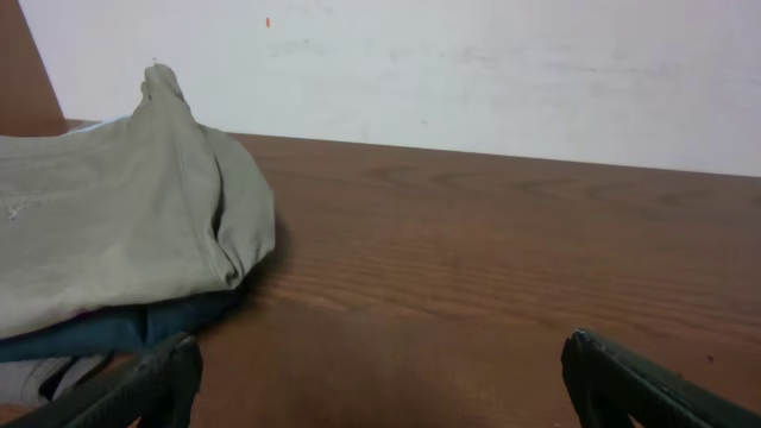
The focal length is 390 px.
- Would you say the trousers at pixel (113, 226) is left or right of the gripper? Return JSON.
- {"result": "left"}
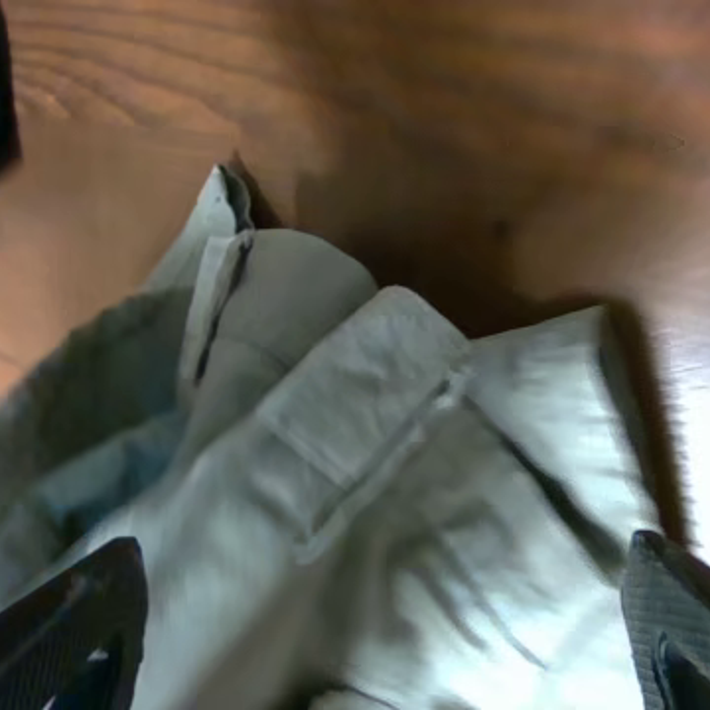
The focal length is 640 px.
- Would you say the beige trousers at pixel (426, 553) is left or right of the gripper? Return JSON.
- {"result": "right"}
